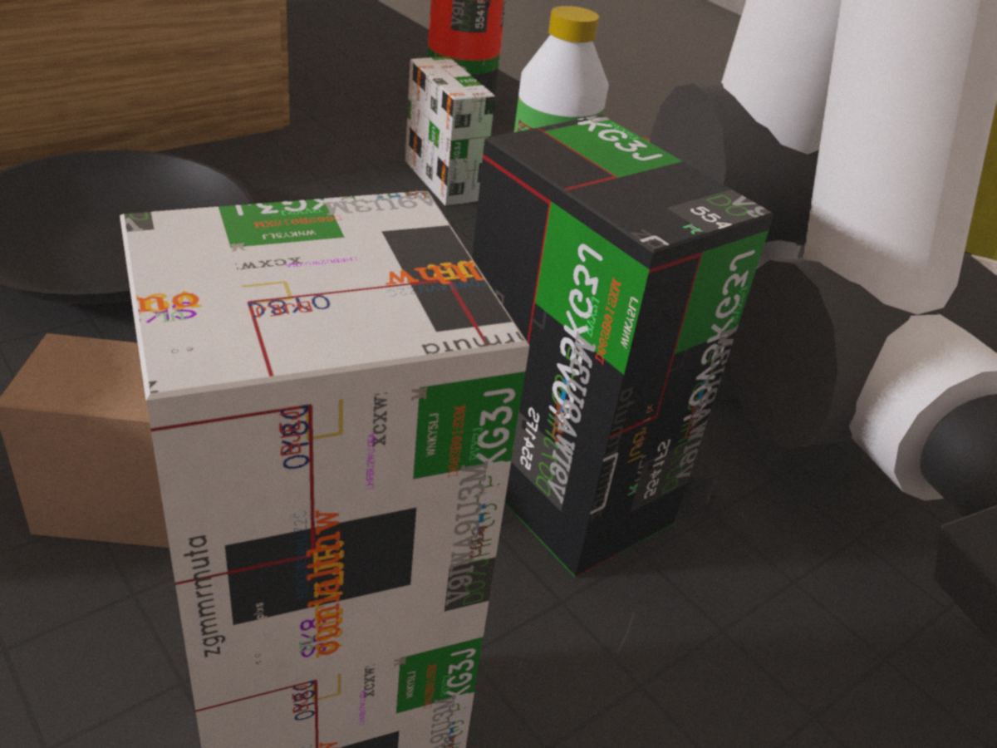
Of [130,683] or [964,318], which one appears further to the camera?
[964,318]

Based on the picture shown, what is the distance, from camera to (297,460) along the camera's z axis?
0.607 feet

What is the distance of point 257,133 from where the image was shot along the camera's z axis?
2.351ft

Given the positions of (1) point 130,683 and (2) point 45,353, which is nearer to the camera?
(1) point 130,683

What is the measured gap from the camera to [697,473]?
1.418 feet

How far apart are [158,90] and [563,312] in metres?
0.435

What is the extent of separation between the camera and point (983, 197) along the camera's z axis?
8.287 feet

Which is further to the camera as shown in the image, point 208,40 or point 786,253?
point 208,40

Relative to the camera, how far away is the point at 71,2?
0.586 metres

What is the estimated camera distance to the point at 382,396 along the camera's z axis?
183mm

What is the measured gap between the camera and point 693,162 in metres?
0.460

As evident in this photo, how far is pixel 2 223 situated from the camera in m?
0.551

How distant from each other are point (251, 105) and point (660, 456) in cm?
46.8

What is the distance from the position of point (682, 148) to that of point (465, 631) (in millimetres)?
307

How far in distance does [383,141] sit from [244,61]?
11.7 centimetres

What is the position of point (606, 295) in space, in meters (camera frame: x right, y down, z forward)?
(0.038, -0.028, 0.329)

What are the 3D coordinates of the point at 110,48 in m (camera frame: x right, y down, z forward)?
(-0.257, -0.215, 0.616)

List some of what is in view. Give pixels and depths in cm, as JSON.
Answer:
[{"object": "bowl", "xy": [83, 217], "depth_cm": 58.4}]
